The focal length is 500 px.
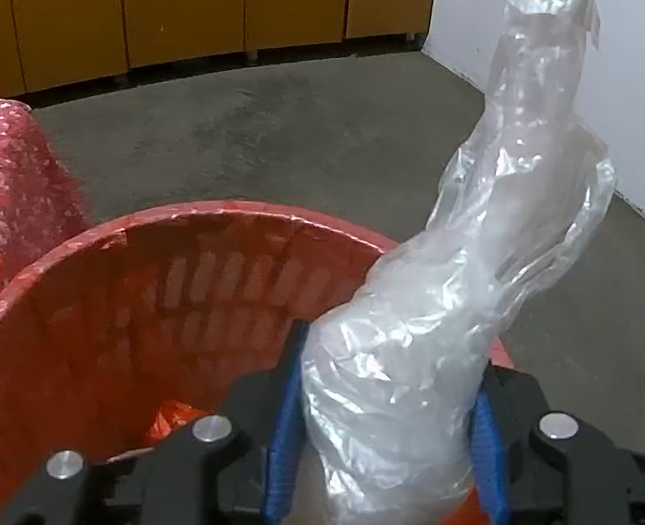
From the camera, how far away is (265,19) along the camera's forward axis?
1.578 meters

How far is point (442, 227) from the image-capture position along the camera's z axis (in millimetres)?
104

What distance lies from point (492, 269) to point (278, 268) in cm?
24.1

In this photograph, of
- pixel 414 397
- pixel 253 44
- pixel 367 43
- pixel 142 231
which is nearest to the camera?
pixel 414 397

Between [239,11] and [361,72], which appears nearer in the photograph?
[239,11]

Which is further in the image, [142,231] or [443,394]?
[142,231]

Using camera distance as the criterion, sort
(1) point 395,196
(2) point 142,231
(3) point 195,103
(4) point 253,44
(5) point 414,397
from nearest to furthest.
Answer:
(5) point 414,397, (2) point 142,231, (1) point 395,196, (3) point 195,103, (4) point 253,44

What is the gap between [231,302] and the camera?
13.55 inches

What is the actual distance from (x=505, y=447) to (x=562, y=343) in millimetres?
871

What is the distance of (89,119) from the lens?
141.5 cm

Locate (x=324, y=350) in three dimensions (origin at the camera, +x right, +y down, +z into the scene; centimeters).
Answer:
(0.0, 1.7, 9.7)

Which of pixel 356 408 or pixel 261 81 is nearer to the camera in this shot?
pixel 356 408

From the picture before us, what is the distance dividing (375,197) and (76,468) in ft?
3.674

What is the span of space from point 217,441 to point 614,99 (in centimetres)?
136.8

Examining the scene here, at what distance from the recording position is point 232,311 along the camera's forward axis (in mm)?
348

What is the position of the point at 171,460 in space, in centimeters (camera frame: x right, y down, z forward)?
(-2.5, 3.2, 7.3)

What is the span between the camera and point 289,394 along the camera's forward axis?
0.092 meters

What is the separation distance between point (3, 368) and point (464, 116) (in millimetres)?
1496

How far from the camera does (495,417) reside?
0.082m

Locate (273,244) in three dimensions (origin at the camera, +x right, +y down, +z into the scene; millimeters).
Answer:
(-31, -11, 315)

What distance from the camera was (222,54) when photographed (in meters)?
1.608

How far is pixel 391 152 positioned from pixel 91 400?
1.133m

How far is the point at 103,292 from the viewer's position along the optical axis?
291 mm
